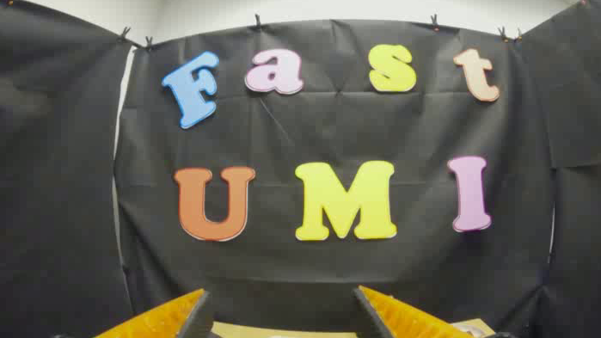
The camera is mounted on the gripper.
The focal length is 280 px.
1. How far away does pixel <471, 39> sit from the point where this was shot in cm?
103.6
2. Estimate how far from the lens pixel <47, 195> is. Measure in cm.
75.2
3. Give the 3D distance separating pixel <326, 49> and pixel <47, 195>. Measure in cm.
135.8
4. So is pixel <342, 251> further from the camera than 40 cm, would you say? Answer yes or no.
yes
5. Pixel <326, 49> nearer to the lens than pixel <165, 250>? Answer yes or no.
no
6. Depth estimate for pixel <495, 304>, please. Measure in cm.
78.7
7. How far off is pixel <395, 115> from whoever took this picture in cm?
102.1
8. How far is it from pixel <342, 251> over to pixel <395, 115> in cm?
61.5
